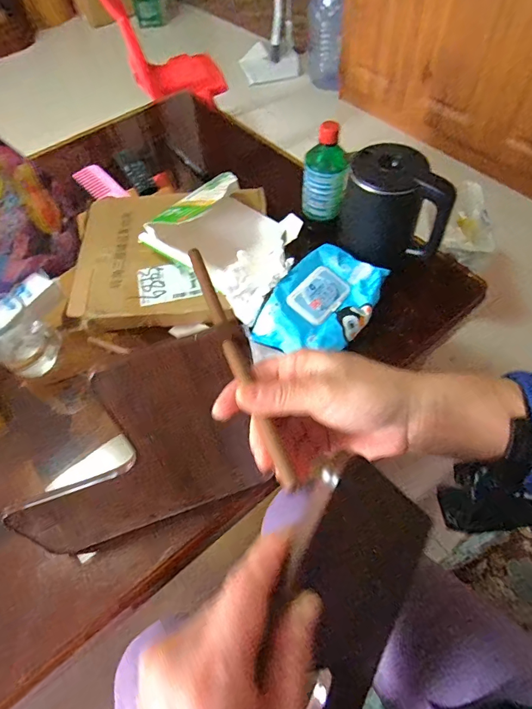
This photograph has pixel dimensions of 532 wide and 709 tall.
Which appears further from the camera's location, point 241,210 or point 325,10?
point 325,10

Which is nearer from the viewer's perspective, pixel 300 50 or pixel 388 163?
pixel 388 163

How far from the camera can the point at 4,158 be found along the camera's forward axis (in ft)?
2.005

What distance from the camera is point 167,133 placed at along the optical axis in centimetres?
100.1

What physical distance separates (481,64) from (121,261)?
1.439 meters

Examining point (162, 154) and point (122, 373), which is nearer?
point (122, 373)

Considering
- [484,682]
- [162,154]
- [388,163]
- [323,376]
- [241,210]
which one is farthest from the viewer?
[162,154]

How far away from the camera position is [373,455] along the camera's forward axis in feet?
0.897

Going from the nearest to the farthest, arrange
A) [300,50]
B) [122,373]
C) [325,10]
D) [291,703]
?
[291,703] < [122,373] < [325,10] < [300,50]

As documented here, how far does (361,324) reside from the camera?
577 mm

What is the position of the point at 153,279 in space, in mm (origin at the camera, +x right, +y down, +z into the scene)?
(-177, -118, 634)

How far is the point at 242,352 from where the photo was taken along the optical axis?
30.8 cm

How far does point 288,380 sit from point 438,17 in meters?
1.666

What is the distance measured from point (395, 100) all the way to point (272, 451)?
1884 millimetres

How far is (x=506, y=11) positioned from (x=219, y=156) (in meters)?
1.017

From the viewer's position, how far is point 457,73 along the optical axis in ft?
4.662

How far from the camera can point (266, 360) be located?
22.53 inches

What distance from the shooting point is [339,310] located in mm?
583

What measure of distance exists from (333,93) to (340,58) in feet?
0.545

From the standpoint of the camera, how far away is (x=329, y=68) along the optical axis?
1.909m

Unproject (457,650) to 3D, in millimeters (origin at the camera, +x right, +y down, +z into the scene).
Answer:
(182, 282, 386)

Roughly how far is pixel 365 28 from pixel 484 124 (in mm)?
617

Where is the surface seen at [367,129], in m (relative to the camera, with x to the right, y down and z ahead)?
(0.484, -1.076, 1.933)
